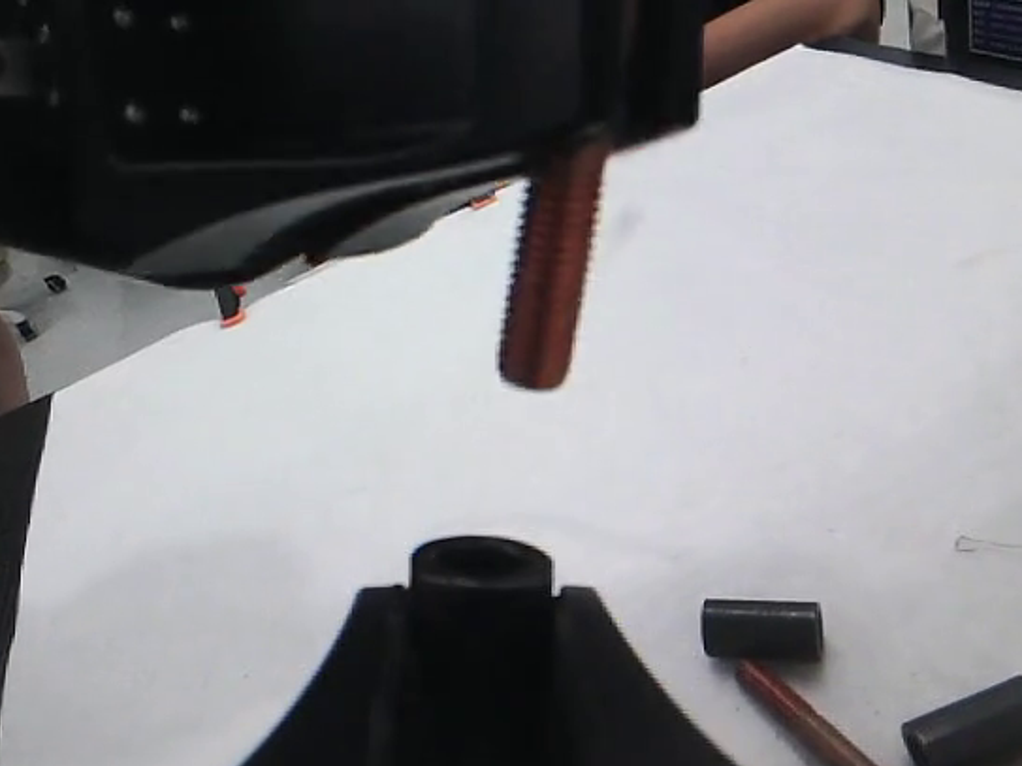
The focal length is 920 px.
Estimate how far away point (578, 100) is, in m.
0.099
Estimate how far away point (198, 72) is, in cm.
9.7
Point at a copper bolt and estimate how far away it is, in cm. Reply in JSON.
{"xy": [563, 192], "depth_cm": 10.0}
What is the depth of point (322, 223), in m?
0.117
